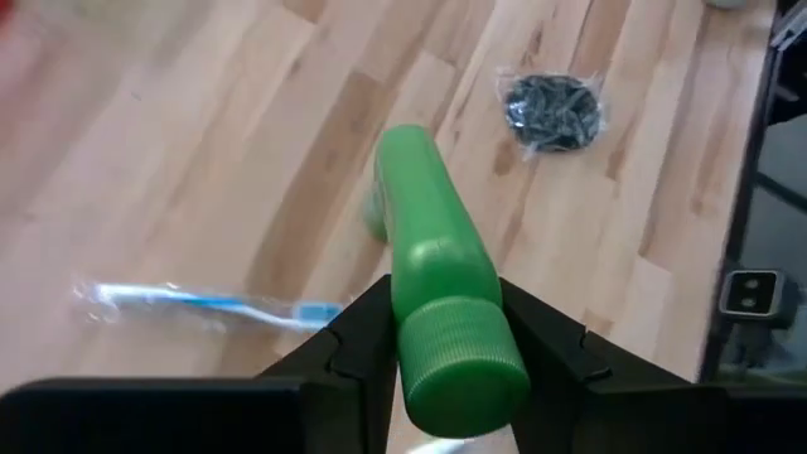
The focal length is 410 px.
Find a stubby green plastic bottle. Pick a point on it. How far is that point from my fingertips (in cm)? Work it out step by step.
Where the fingertips would meet: at (443, 301), depth ~ 11.0 cm
Stubby green plastic bottle: at (463, 372), depth ~ 6.6 cm
Forward = object depth - fingertip depth = 6.6 - 11.0 = -4.4 cm
Right of the fingertips ~ -0.1 cm
Down from the fingertips ~ 0.4 cm
Straight-line distance = sqrt(forward**2 + right**2 + down**2) = sqrt((-4.4)**2 + (-0.1)**2 + 0.4**2) = 4.4 cm
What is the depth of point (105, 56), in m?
0.29
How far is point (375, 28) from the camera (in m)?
0.35
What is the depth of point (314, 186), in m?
0.32
